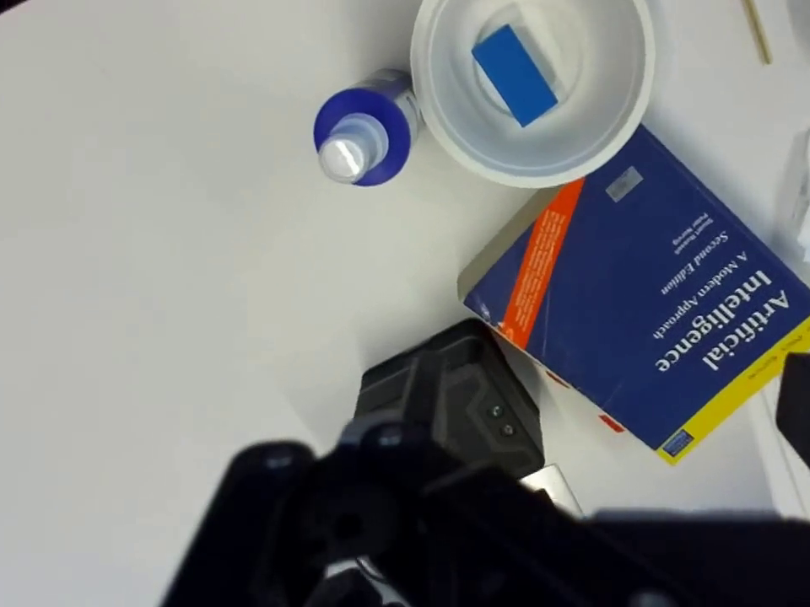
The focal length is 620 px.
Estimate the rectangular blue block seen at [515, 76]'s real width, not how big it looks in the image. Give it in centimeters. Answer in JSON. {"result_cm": 3.2}
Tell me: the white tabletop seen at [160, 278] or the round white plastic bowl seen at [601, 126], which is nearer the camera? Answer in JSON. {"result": "round white plastic bowl"}
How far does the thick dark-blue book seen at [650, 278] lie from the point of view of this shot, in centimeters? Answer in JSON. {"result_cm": 48.2}
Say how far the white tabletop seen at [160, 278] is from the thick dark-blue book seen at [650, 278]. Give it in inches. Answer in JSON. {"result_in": 15.8}
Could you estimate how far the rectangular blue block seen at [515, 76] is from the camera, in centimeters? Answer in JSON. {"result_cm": 42.8}
